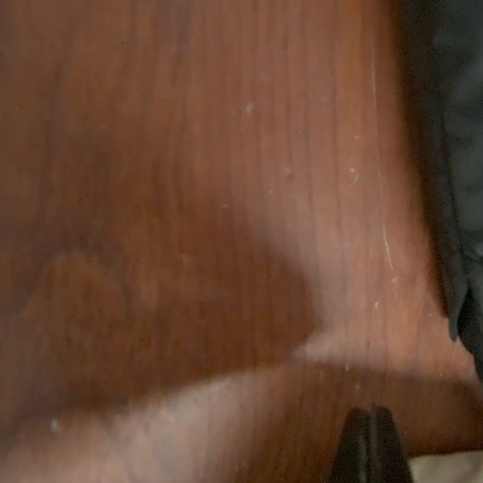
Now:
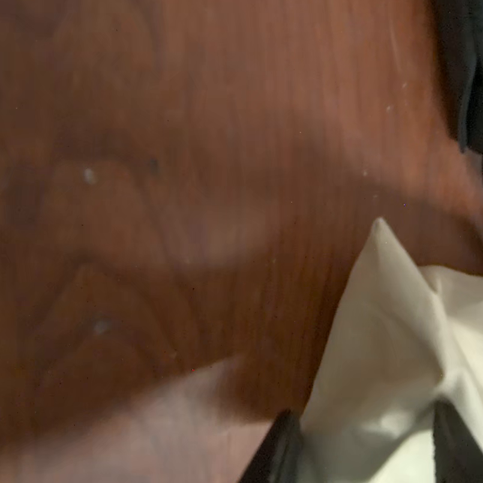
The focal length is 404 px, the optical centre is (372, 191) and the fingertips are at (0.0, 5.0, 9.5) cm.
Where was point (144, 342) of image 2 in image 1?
out of view
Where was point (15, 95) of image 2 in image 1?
out of view
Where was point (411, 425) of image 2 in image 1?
out of view
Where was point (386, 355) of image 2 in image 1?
out of view
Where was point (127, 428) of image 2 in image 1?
out of view
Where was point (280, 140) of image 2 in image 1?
[256, 357]
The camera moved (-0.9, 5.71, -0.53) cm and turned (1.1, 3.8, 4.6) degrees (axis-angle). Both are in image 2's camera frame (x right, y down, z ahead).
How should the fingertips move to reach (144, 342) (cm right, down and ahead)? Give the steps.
Match in image 1: out of view, so can't triangulate
Estimated depth ≈ 9.8 cm
Right of the camera ≈ -5.5 cm
Down from the camera ≈ 3.4 cm
From the fingertips = (right, down, depth) − fingertips = (-5.5, 3.4, 9.8) − (0.0, 5.0, 9.5) = (-5.5, -1.6, 0.3) cm
Is that point where the fingertips would close? no
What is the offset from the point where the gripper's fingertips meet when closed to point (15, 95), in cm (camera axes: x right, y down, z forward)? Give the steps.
Match in image 1: out of view, so can't triangulate
Estimated depth ≈ 7.7 cm
Right of the camera = (x − centre x) × depth / focal length = (15 − 372) × 7.7 / 404 = -6.8 cm
Down from the camera = (y − centre y) × depth / focal length = (95 − 191) × 7.7 / 404 = -1.8 cm
From the fingertips = (right, down, depth) − fingertips = (-6.8, -1.8, 7.7) − (0.0, 5.0, 9.5) = (-6.8, -6.8, -1.8) cm
Is that point where the fingertips would close? no
